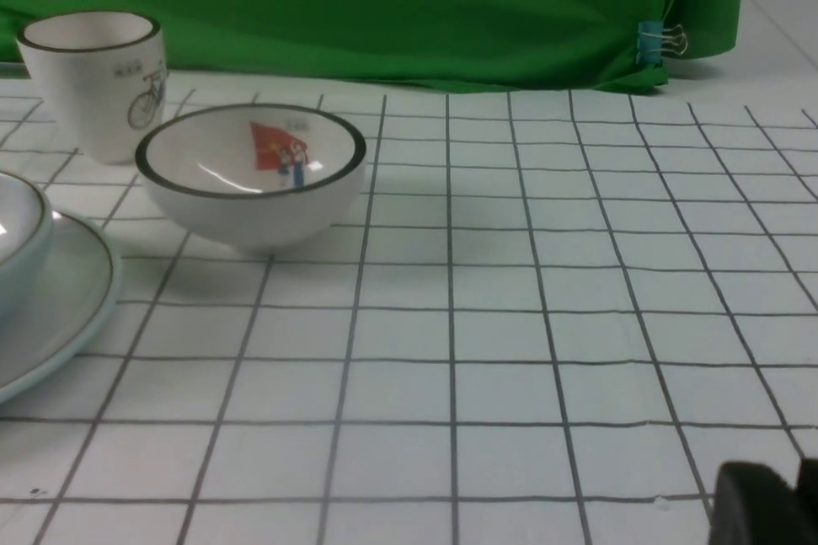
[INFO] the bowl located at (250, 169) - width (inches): 4.2
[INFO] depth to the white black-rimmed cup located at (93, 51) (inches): 17.6
